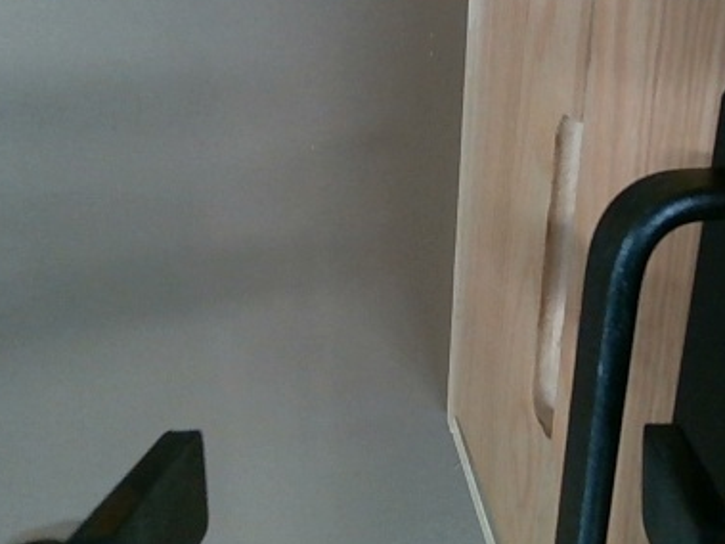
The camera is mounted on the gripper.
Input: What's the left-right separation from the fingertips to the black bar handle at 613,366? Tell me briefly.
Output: Just about 4.1 centimetres right.
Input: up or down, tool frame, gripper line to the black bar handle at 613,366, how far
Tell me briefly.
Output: Jog 1.2 centimetres up.
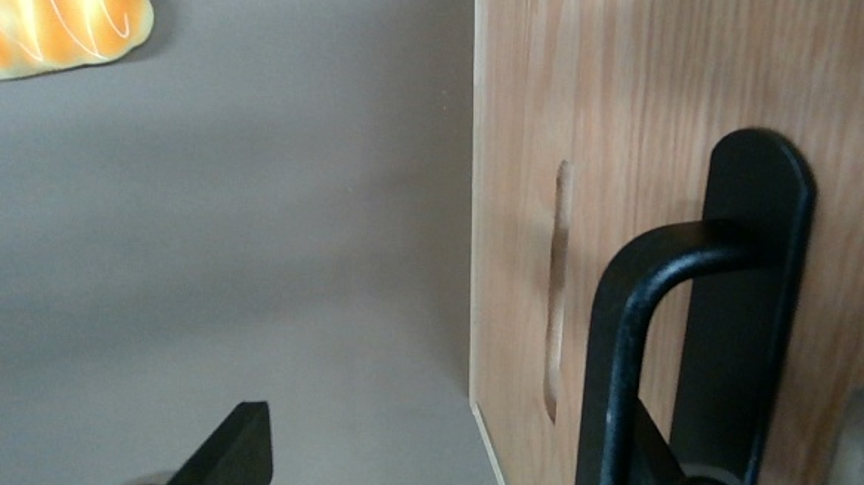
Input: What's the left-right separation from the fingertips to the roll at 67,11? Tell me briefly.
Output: Just about 18.3 centimetres left.
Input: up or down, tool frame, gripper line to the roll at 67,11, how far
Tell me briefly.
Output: Jog 12.2 centimetres up.
